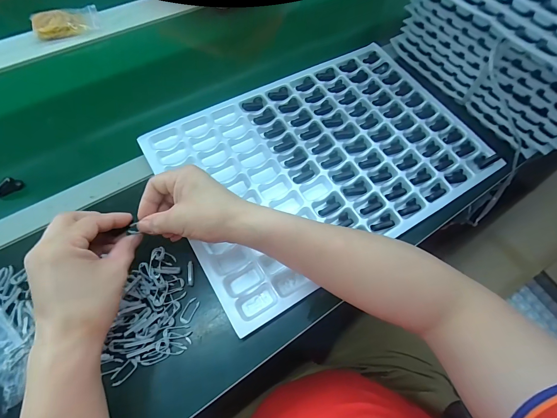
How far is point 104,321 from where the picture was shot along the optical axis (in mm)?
263

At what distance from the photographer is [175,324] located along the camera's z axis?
1.119 ft

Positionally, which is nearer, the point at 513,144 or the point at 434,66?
the point at 513,144

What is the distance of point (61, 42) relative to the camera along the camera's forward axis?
533 mm

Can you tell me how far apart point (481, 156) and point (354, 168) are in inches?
8.21

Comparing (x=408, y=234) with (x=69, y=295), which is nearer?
(x=69, y=295)

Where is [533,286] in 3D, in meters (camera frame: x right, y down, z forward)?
(0.809, 0.246, 0.909)

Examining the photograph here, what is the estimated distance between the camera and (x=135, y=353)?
0.32m

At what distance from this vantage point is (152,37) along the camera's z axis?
0.67 m

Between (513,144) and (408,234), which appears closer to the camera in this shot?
(408,234)

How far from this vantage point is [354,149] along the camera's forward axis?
18.15 inches

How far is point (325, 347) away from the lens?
1.992ft

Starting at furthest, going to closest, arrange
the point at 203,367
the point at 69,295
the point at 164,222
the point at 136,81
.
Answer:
1. the point at 136,81
2. the point at 203,367
3. the point at 164,222
4. the point at 69,295

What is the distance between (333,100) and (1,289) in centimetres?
52.8

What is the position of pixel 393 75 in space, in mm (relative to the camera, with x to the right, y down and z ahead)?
(211, -246, 528)

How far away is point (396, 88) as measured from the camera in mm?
520

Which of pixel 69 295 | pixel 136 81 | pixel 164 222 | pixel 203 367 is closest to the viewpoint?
pixel 69 295

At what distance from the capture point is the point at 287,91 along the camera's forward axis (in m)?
0.50

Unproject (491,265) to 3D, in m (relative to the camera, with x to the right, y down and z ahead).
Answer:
(0.653, 0.172, 0.877)

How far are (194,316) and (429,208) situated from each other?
1.154ft

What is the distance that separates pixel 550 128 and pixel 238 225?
0.48 metres

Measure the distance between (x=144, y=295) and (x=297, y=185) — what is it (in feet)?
0.80

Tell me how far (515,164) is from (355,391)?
41.3 cm
